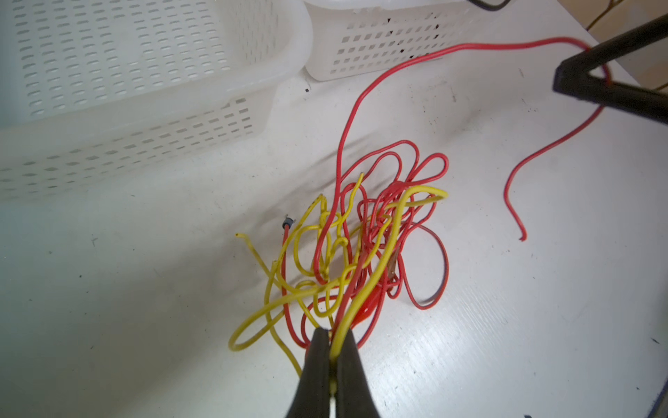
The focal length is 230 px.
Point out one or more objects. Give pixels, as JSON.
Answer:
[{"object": "yellow cable", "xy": [379, 267]}]

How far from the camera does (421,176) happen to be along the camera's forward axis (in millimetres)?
242

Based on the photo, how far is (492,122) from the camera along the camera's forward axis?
0.277 metres

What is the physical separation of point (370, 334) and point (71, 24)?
387 mm

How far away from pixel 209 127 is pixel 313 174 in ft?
0.310

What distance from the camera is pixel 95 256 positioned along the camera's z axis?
0.180m

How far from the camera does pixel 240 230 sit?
20.1cm

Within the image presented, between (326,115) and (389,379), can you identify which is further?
(326,115)

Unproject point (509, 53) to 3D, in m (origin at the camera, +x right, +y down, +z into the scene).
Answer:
(0.237, -0.196, 0.314)

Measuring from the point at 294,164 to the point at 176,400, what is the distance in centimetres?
19.2

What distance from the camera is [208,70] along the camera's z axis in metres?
0.233

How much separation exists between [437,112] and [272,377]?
11.52 inches

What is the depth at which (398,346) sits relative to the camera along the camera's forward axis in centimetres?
19.5

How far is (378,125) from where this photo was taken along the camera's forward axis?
0.251 metres

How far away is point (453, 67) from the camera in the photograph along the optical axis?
291mm

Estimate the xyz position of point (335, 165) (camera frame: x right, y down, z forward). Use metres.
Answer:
(0.002, -0.039, 0.231)

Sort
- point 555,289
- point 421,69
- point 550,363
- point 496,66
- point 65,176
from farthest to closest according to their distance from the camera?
point 496,66 → point 421,69 → point 555,289 → point 550,363 → point 65,176

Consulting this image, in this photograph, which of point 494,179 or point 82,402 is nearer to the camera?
point 82,402
